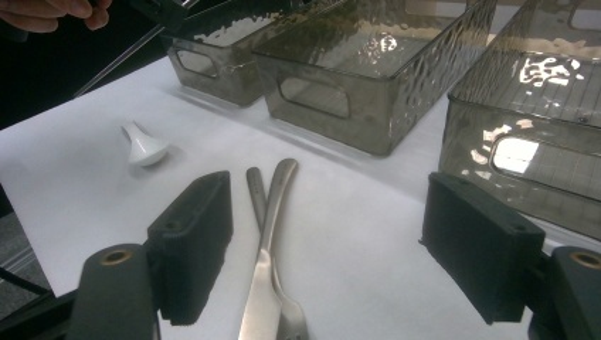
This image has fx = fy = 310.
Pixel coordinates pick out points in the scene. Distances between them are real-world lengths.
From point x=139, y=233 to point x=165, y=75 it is 31.8 cm.
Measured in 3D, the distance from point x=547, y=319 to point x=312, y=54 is 35.6 cm.
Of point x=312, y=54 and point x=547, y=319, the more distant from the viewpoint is point x=312, y=54.
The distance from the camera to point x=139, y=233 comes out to 25.5 cm.
